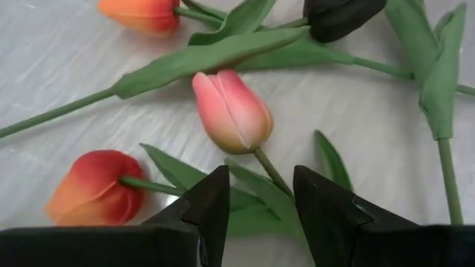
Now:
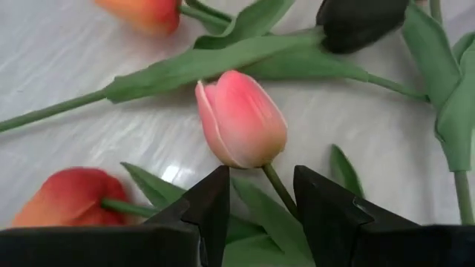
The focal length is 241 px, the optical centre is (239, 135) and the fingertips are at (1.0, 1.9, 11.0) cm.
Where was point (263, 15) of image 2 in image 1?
[251, 13]
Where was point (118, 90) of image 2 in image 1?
[126, 86]
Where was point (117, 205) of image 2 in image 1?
[136, 182]
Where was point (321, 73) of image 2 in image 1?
[308, 60]
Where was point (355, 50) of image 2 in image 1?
[339, 37]
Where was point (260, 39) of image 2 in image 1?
[251, 35]
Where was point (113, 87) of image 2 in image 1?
[121, 84]
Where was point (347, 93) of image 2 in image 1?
[333, 76]
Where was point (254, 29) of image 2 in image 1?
[245, 25]
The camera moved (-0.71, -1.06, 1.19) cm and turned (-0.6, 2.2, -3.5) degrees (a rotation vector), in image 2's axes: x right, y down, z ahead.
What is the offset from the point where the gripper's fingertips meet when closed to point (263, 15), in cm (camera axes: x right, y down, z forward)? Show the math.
In image 1: (251, 13)
Lens distortion: small
Without the rotation = (251, 13) rotated by (0.6, -2.2, 3.5) degrees = (249, 11)
Disparity in x = 249 - 263 = -14 px
Pixels from centre = 249 - 239 = 10 px
Depth = (focal length × move right - pixels from centre × move ahead) / disparity = (241 × (-0.71) - 10 × 1.19) / (-14) = (-171.11 - 11.9) / (-14) = -183.01 / (-14) = 13.1 cm
Right of the camera = (x - centre x) × depth / focal length = (263 - 239) × 13.1 / 241 = 1.3 cm
Down from the camera = (y - centre y) × depth / focal length = (15 - 135) × 13.1 / 241 = -6.5 cm
From the fingertips = (right, down, depth) - fingertips = (1.3, -6.5, 13.1) - (1.0, 1.9, 11.0) = (0.3, -8.4, 2.1) cm
Between the fingers? no
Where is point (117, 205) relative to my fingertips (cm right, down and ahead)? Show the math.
In image 1: (136, 182)
Lens distortion: small
Without the rotation = (136, 182) rotated by (0.6, -2.2, 3.5) degrees = (122, 173)
Disparity in y = 173 - 205 = -32 px
Pixels from centre = 173 - 135 = 38 px
Depth = (focal length × move down - pixels from centre × move ahead) / disparity = (241 × (-1.06) - 38 × 1.19) / (-32) = (-255.46 - 45.22) / (-32) = -300.68 / (-32) = 9.4 cm
Right of the camera = (x - centre x) × depth / focal length = (117 - 239) × 9.4 / 241 = -4.8 cm
Down from the camera = (y - centre y) × depth / focal length = (205 - 135) × 9.4 / 241 = 2.7 cm
From the fingertips = (right, down, depth) - fingertips = (-4.8, 2.7, 9.4) - (1.0, 1.9, 11.0) = (-5.8, 0.8, -1.6) cm
Between the fingers? no
